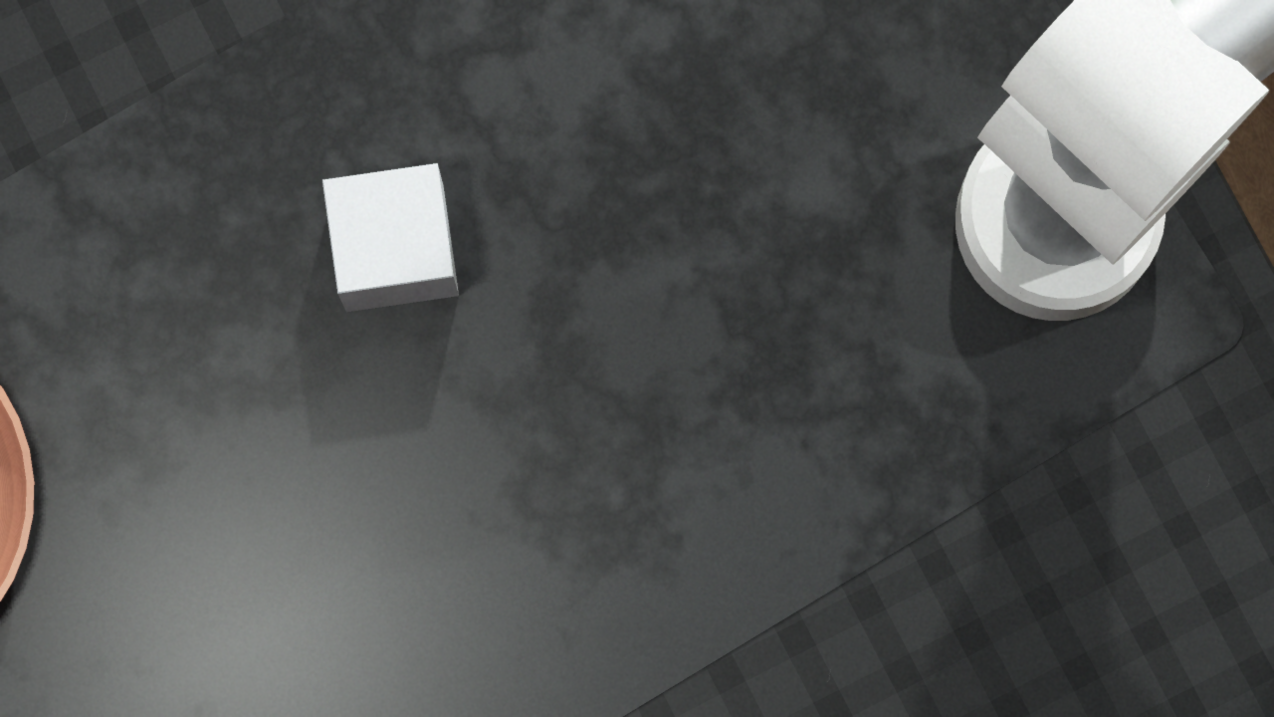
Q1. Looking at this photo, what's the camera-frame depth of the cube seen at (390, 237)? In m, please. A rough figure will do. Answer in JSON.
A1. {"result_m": 1.5}

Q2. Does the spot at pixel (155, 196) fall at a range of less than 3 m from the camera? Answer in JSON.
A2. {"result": true}

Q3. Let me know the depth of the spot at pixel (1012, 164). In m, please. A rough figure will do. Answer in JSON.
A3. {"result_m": 1.4}

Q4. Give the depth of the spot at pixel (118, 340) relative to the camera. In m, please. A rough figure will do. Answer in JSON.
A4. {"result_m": 1.5}

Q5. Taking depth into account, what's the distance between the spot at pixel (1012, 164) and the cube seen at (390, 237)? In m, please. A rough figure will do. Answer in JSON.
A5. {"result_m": 0.3}

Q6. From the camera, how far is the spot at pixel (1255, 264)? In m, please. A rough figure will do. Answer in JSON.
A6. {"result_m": 1.5}

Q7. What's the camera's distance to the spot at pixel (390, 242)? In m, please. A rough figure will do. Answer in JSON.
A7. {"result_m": 1.5}

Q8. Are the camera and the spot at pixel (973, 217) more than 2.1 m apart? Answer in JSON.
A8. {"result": false}

